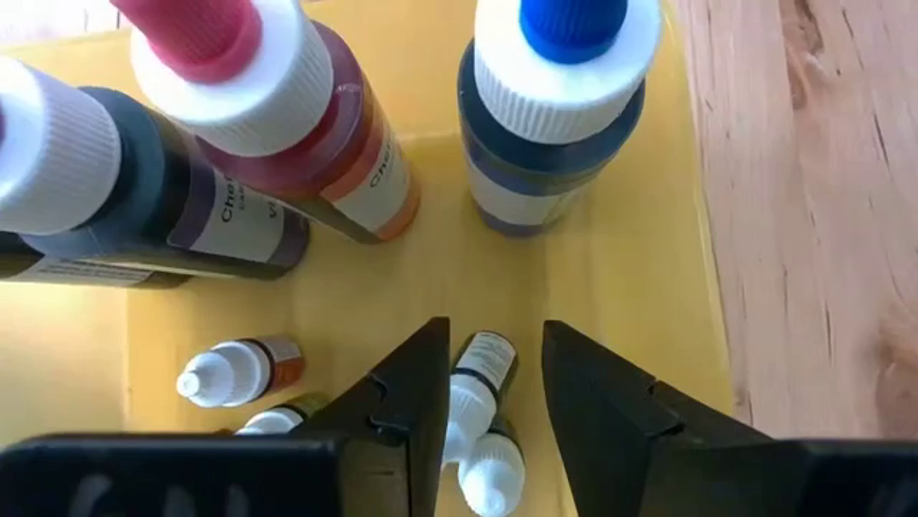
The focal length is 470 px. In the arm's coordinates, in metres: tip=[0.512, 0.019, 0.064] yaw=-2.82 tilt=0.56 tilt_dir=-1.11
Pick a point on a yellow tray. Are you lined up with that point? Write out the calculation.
Yellow tray: at (613, 275)
Spot straight below the gripper: (506, 347)
Gap right in the picture ≈ 0.036 m
Gap up in the picture ≈ 0.024 m
Picture right, in the arm's axes = (cos(yaw), sin(yaw)) = (cos(-2.82), sin(-2.82)) = (-0.949, -0.316)
Picture up, in the arm's axes = (-sin(yaw), cos(yaw)) = (0.316, -0.949)
Move = gap right × picture right + gap up × picture up = 0.036 × (-0.949, -0.316) + 0.024 × (0.316, -0.949) = (-0.027, -0.034) m
Goal = tip + move = (0.512, 0.019) + (-0.027, -0.034) = (0.485, -0.015) m
Length of the move = √((-0.027)² + (-0.034)²) = 0.043 m
Lined up (within 0.02 m)? 0.043 ≥ 0.02, so no
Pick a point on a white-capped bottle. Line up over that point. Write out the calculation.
White-capped bottle: at (250, 366)
Spot straight below the gripper: (506, 347)
Gap right in the picture ≈ -0.069 m
Gap up in the picture ≈ -0.007 m
Picture right, in the arm's axes = (cos(yaw), sin(yaw)) = (cos(-2.82), sin(-2.82)) = (-0.949, -0.316)
Picture up, in the arm's axes = (-sin(yaw), cos(yaw)) = (0.316, -0.949)
Move = gap right × picture right + gap up × picture up = -0.069 × (-0.949, -0.316) + (-0.007) × (0.316, -0.949) = (0.063, 0.028) m
Goal = tip + move = (0.512, 0.019) + (0.063, 0.028) = (0.575, 0.047) m
Length of the move = √(0.063² + 0.028²) = 0.069 m
Lined up to begin with (within 0.02 m)? 0.069 ≥ 0.02, so no
